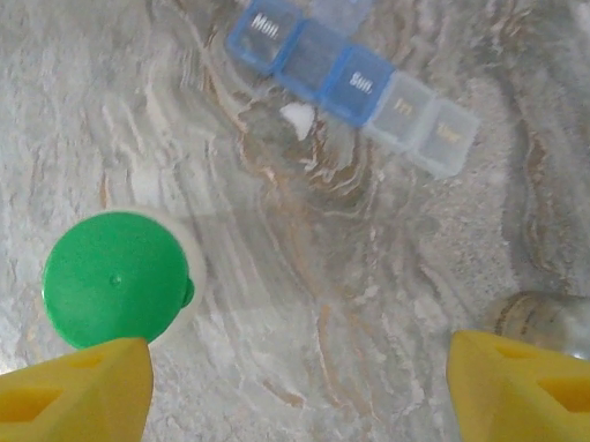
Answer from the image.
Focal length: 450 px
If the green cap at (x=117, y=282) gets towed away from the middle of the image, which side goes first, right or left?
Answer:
Left.
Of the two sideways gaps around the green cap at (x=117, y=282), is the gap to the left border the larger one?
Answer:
No.
